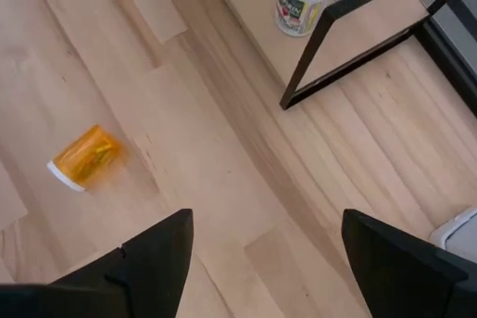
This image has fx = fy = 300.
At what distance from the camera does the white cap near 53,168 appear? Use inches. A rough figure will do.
12 inches
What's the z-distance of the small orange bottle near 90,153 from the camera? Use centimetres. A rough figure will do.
32 centimetres
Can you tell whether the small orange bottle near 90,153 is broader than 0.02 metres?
yes
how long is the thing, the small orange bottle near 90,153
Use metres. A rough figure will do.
0.07 metres
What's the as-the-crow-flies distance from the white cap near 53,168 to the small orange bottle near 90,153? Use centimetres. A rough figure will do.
4 centimetres
